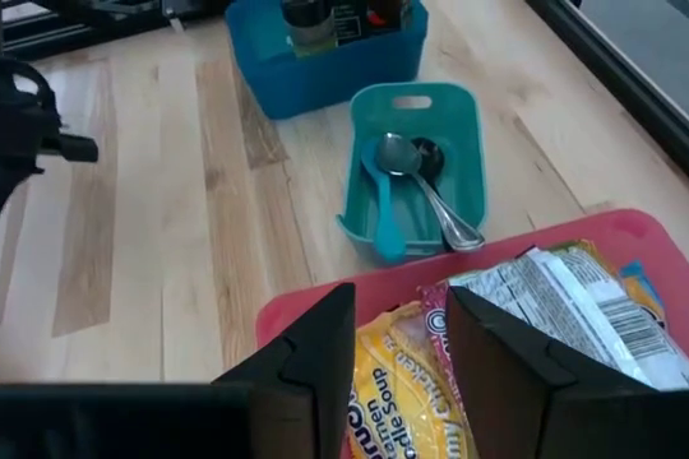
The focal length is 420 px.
- Would nudging the camera leftward bring the red tray seen at <628, 236> closer to the middle of the view?
- no
- To close the horizontal gap between the black utensil seen at <433, 157> and the gripper by moving only the gripper, should it be shifted left or right?
- right
